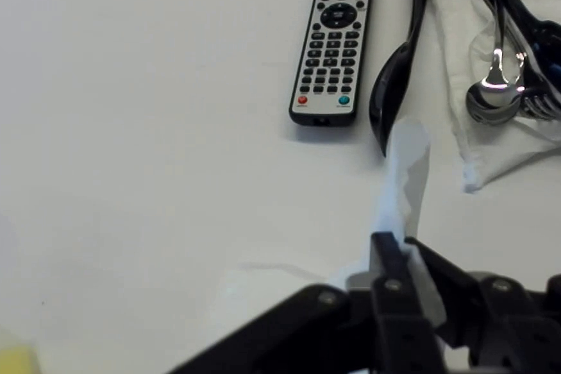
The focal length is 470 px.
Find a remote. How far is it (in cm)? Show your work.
Pixel: (326, 81)
Edge pixels: (302, 47), (362, 56)
Apparent size = sqrt((362 - 302)**2 + (56 - 47)**2) = 61 px
Actual size ~ 5.0 cm
Distance = focal length * actual size / apparent size = 470 * 5.0 / 61 = 38.5 cm
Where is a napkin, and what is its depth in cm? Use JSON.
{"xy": [497, 147], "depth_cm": 32.2}
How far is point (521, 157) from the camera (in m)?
0.319
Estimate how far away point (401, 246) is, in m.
0.157
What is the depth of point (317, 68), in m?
0.368
